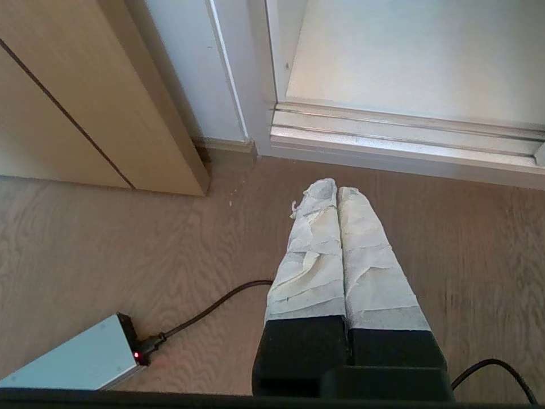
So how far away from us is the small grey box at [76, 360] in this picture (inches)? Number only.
25.1
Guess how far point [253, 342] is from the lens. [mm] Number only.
673
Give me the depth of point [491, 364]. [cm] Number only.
62.1
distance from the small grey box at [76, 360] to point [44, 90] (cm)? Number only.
43.2
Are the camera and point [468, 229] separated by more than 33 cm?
Yes.
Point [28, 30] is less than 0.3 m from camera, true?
No.
